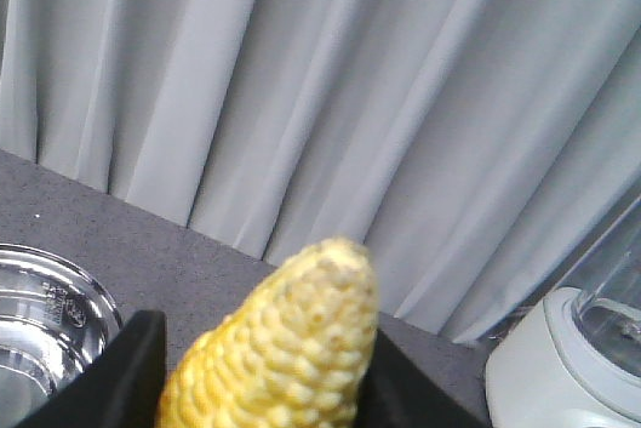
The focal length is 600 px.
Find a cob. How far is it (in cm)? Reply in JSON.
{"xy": [257, 411], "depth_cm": 9.0}
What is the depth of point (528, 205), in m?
0.755
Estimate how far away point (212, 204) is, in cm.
88.4
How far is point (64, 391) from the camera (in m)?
0.085
